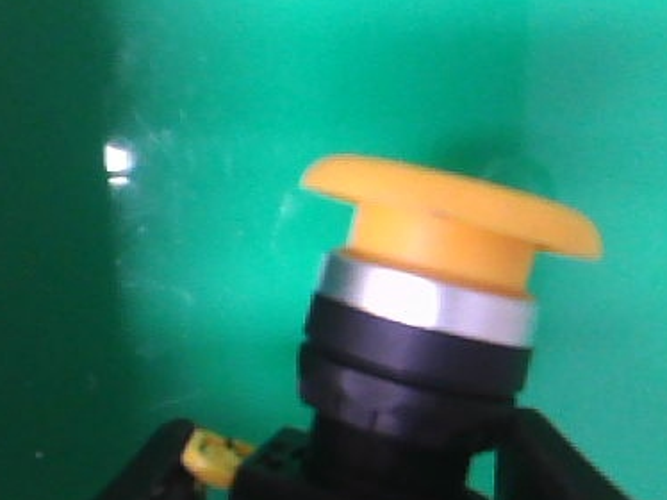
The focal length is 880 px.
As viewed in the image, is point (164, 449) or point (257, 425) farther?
point (257, 425)

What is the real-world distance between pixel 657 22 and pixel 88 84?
0.104 m

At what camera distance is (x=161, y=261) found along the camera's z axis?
15.6 centimetres

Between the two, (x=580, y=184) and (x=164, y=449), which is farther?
(x=580, y=184)

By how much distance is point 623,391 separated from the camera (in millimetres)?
174

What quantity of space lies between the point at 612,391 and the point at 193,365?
0.082 meters

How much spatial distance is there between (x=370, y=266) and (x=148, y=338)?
0.068 meters

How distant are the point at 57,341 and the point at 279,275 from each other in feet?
0.132

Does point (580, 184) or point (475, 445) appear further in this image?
point (580, 184)

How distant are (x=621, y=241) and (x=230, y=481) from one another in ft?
0.334

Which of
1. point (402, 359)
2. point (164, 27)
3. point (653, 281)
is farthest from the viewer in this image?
point (653, 281)

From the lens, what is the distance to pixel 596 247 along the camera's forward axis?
110 mm

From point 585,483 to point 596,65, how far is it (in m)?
0.094

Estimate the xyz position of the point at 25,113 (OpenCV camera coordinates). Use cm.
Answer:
(-5.2, -2.3, 14.9)

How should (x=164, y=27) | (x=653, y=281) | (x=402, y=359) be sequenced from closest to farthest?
(x=402, y=359) < (x=164, y=27) < (x=653, y=281)

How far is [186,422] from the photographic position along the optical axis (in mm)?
112

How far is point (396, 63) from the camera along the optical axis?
157 mm

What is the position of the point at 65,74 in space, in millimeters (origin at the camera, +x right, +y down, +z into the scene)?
(-45, -30, 149)

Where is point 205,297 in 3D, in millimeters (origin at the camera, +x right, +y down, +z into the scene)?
(-23, 8, 158)

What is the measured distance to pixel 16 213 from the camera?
0.495ft

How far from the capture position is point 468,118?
16.1 cm

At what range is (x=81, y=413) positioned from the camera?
158 millimetres

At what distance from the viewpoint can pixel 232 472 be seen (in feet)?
0.320
